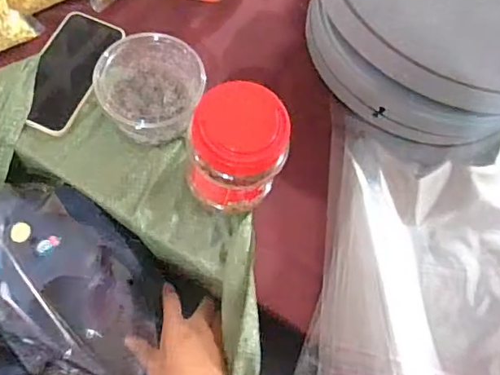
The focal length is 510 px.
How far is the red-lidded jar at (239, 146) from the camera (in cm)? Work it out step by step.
Endpoints: (237, 80), (237, 213)
Physical size ≈ 13.2 cm
Size in pixels = 213 - 80 = 133 px
Distance = focal length × physical size / size in pixels = 510 × 13.2 / 133 = 50.6 cm
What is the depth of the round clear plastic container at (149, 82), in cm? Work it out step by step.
Endpoints: (92, 88), (206, 88)
Physical size ≈ 12.9 cm
Size in pixels = 206 - 92 = 114 px
Distance = focal length × physical size / size in pixels = 510 × 12.9 / 114 = 57.7 cm
